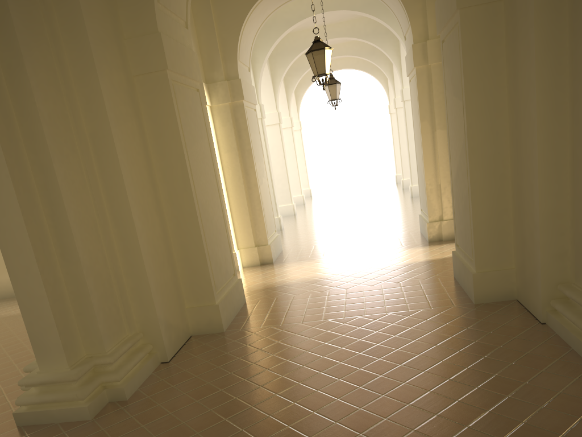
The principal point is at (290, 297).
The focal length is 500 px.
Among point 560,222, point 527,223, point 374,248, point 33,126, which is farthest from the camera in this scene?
point 374,248

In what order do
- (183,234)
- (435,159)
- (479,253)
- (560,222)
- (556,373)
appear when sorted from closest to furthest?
(556,373) < (560,222) < (479,253) < (183,234) < (435,159)

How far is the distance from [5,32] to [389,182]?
25.2 metres

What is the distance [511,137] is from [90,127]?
4936 mm

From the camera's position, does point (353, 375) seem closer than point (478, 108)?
Yes

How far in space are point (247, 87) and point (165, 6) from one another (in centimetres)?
471

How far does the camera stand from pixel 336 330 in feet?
21.5

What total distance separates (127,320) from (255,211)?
5.74m

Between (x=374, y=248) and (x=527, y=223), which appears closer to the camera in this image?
(x=527, y=223)

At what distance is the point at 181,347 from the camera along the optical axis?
6.91 m

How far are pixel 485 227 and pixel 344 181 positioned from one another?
30013mm

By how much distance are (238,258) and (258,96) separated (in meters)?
6.82

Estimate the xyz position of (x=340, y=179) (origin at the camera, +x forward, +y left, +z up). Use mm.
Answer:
(38283, -3781, 9102)

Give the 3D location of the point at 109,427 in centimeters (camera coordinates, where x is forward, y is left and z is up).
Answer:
(495, 180, -129)

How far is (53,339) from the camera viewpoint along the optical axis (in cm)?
526

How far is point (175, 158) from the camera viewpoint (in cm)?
665

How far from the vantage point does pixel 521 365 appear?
4.80 meters

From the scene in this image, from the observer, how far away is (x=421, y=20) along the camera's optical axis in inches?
384

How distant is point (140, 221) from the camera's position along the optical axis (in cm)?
611

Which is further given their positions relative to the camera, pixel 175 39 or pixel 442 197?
pixel 442 197

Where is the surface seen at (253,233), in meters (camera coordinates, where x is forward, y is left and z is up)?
(11.39, 0.86, 1.47)

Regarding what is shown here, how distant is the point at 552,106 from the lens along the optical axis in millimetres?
5023

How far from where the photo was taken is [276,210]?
54.0 ft
